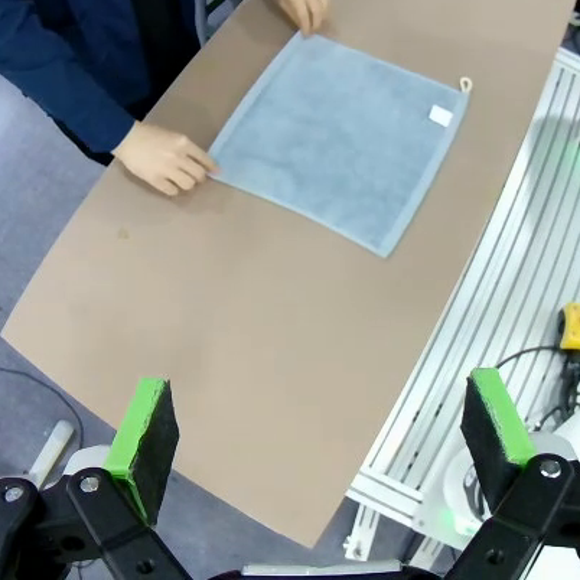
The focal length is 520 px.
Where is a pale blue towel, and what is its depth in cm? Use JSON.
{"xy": [331, 139], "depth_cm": 85.3}
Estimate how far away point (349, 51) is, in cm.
91.5
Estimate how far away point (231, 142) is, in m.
0.856
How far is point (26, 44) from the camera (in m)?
0.612
